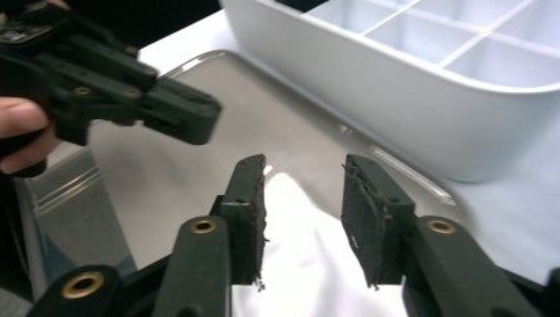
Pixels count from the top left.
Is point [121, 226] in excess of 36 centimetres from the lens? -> no
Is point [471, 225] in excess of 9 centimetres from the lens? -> yes
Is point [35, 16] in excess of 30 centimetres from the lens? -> no
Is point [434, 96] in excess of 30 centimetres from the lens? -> no
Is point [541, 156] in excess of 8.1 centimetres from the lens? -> yes
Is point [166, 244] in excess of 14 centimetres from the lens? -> yes
